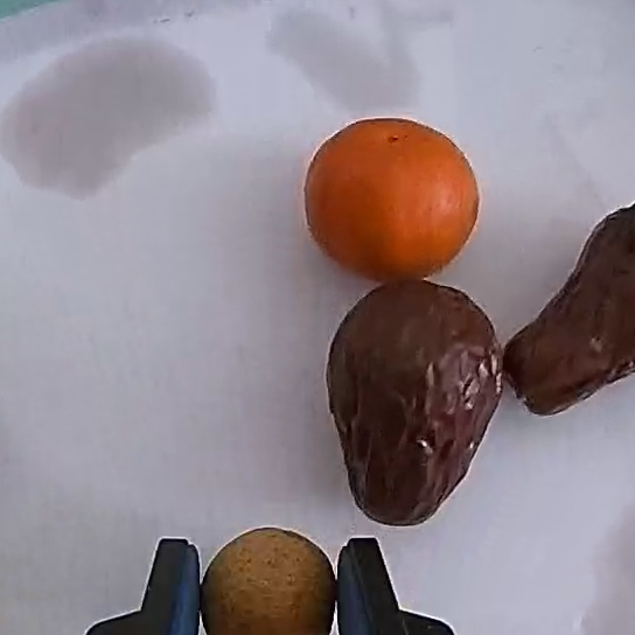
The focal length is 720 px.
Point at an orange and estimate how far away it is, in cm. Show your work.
Pixel: (389, 194)
Endpoints: (305, 200), (479, 200)
Size in pixels = 479 - 305 = 174 px
Physical size ≈ 3.4 cm
Depth = focal length * physical size / size in pixels = 720 * 3.4 / 174 = 14.1 cm
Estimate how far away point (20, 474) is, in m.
0.154
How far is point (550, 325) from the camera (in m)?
0.130
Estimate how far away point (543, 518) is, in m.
0.139
